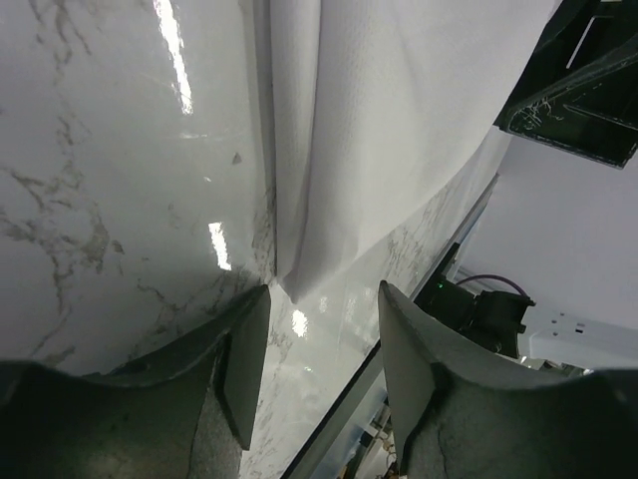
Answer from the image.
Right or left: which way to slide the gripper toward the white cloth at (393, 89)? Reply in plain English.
The side of the gripper that the white cloth is on is the right.

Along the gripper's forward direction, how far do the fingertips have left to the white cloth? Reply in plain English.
The fingertips would draw level with the white cloth after a forward move of 3.2 cm.

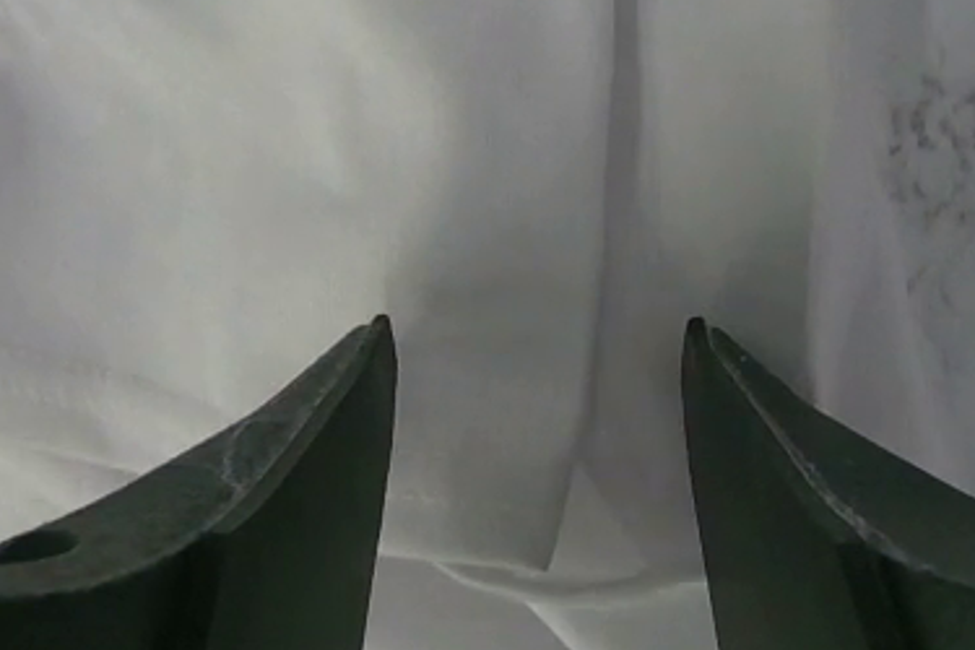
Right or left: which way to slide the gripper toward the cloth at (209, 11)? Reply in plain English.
The side of the gripper that the cloth at (209, 11) is on is the left.

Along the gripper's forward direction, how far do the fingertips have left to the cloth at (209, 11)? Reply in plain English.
The fingertips would draw level with the cloth at (209, 11) after a forward move of 6.0 cm.

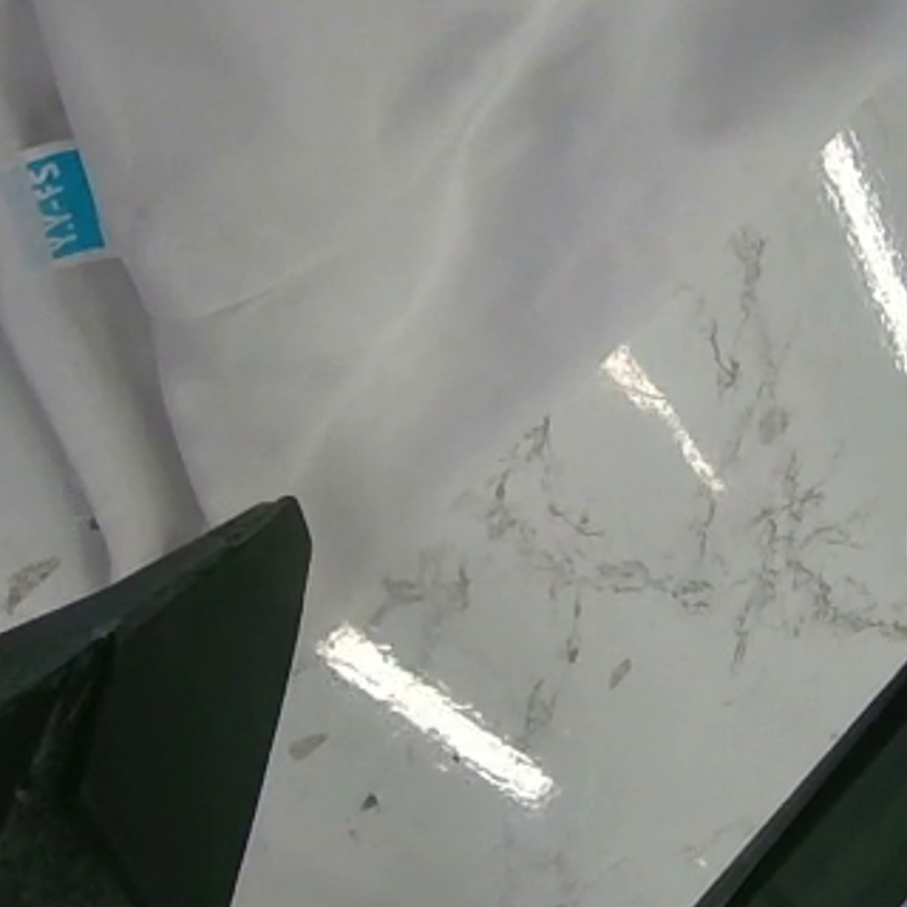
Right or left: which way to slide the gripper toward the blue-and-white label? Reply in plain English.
The side of the gripper that the blue-and-white label is on is the left.

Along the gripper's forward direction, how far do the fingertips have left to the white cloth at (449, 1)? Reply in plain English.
The fingertips would draw level with the white cloth after a forward move of 11.5 cm.

